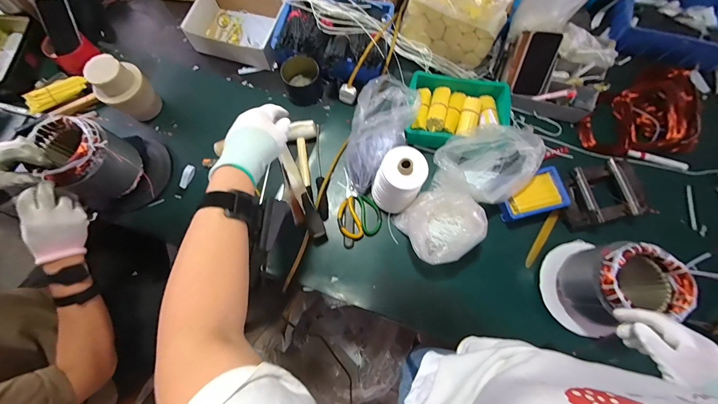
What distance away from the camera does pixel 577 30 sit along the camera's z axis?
0.751 m

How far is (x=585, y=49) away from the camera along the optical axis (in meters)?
0.767

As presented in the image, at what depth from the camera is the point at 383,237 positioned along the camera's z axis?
731 millimetres

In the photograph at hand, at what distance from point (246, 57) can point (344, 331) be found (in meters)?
0.970

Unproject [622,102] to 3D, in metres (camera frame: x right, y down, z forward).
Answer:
(0.730, -0.276, 0.839)

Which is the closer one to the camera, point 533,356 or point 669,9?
point 533,356

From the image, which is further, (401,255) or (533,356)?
(401,255)

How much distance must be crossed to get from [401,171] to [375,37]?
370 millimetres

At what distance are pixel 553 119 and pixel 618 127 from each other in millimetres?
175

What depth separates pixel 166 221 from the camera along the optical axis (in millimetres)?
769

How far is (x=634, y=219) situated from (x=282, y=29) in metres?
0.999

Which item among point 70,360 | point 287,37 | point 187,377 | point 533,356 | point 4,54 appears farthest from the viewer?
point 4,54

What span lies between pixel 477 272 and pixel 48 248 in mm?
887

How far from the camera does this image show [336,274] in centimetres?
71.2

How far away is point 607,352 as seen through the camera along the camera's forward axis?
0.643 metres

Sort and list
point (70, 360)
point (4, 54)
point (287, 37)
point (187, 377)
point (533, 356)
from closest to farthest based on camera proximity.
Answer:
point (187, 377) < point (533, 356) < point (70, 360) < point (287, 37) < point (4, 54)

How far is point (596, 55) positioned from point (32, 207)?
1266 millimetres

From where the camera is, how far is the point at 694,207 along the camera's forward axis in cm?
77.1

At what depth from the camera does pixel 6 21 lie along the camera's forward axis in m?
0.889

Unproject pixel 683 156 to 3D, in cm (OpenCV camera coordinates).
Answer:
(84.9, -11.9, 79.2)

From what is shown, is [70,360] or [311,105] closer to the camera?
[70,360]

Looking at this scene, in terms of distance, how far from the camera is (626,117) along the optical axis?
2.712ft

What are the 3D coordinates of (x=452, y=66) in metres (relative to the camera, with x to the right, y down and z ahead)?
(0.256, -0.371, 0.830)
